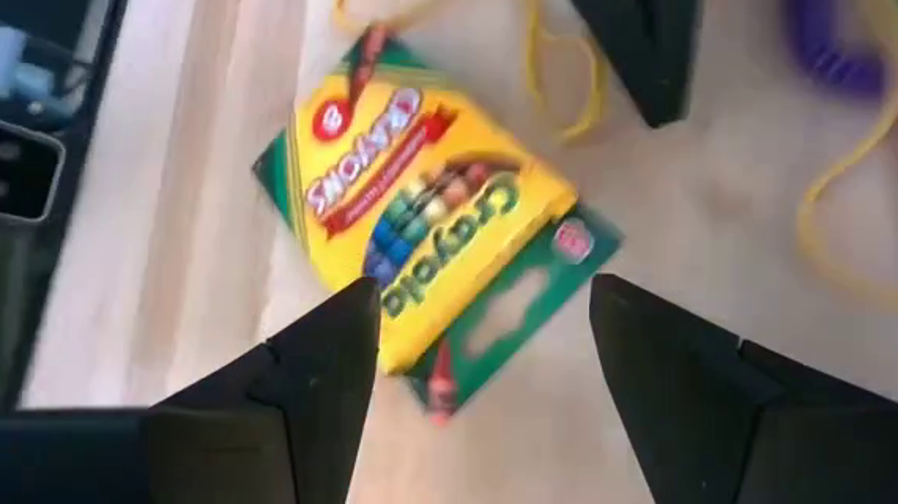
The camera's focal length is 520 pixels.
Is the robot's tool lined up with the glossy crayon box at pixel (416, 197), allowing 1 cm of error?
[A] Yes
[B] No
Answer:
B
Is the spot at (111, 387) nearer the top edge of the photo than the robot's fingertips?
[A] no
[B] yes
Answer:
A
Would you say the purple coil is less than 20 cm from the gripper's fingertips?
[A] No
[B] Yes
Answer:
B
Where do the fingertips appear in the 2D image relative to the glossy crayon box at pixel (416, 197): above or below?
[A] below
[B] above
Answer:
A
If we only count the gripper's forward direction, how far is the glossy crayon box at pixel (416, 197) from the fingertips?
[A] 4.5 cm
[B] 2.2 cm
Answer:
A
